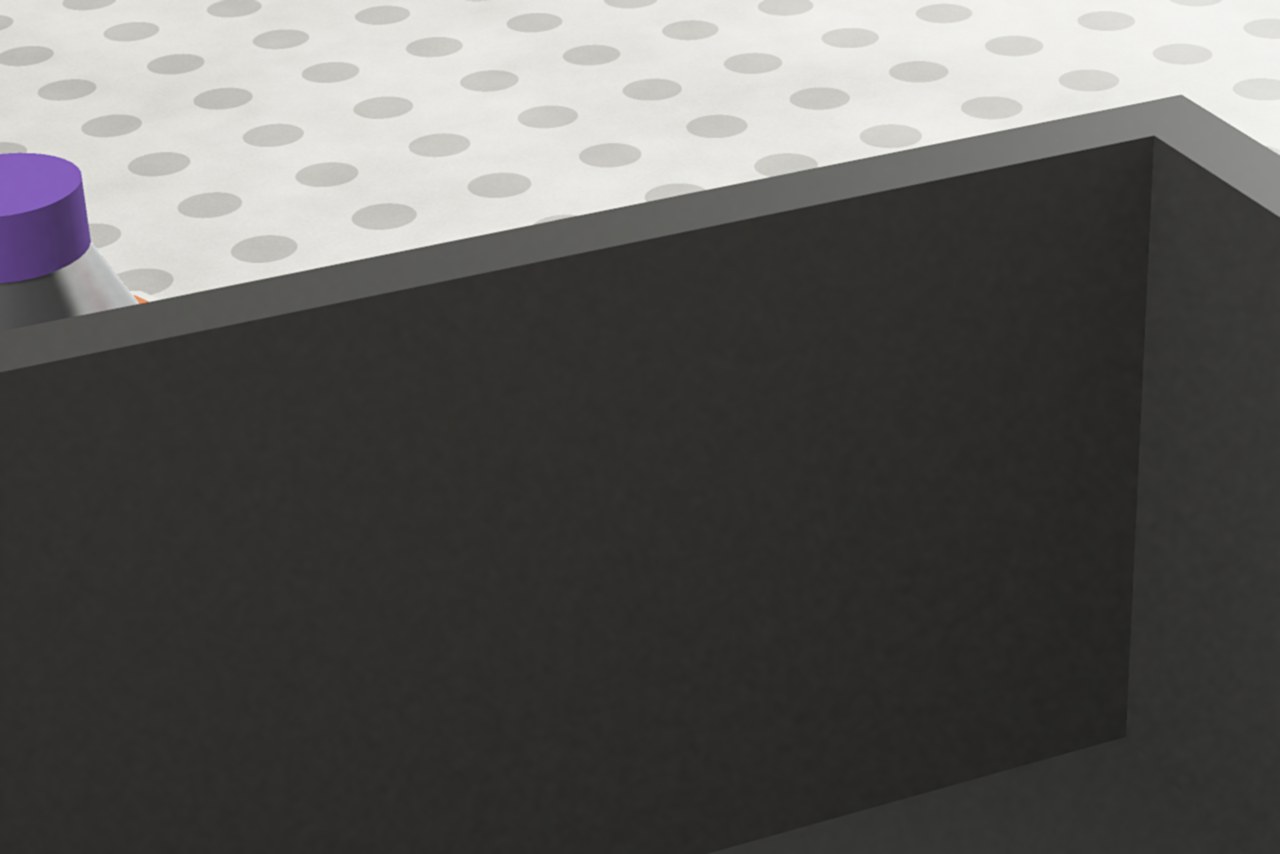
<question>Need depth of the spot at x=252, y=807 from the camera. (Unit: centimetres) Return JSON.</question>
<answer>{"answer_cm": 45.9}</answer>
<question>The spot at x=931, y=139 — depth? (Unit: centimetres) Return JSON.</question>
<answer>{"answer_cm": 78.2}</answer>
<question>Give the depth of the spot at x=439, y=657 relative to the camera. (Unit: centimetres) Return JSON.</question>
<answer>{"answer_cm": 46.0}</answer>
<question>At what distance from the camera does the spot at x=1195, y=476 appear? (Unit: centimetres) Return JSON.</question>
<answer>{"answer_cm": 48.1}</answer>
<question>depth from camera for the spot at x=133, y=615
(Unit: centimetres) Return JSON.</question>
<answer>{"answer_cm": 43.6}</answer>
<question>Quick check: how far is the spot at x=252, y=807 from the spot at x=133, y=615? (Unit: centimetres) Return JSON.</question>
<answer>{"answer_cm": 4.2}</answer>
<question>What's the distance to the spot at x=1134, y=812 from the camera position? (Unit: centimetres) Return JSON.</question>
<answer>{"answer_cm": 50.5}</answer>
